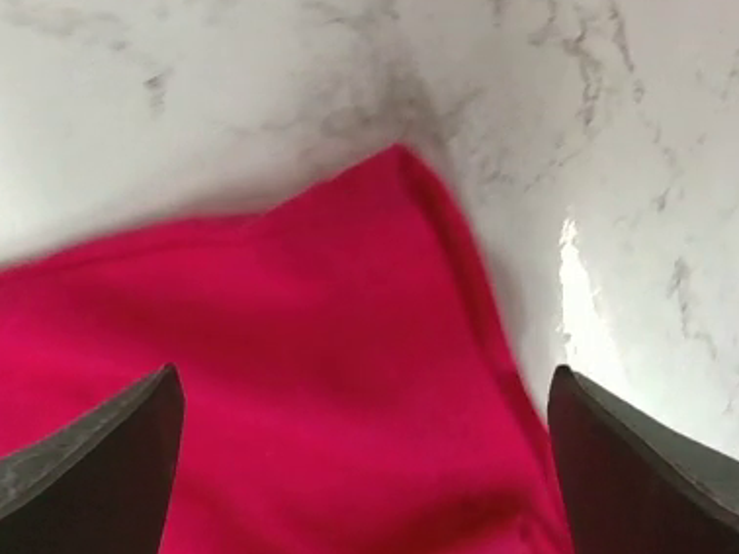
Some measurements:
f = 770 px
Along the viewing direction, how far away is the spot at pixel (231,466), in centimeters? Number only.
21.8
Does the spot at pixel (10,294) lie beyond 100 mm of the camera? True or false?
true
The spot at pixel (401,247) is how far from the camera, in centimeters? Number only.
19.8
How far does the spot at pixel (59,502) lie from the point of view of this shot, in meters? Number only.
0.092
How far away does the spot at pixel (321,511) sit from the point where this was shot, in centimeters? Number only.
22.0
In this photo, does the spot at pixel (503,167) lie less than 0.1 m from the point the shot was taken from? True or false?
false
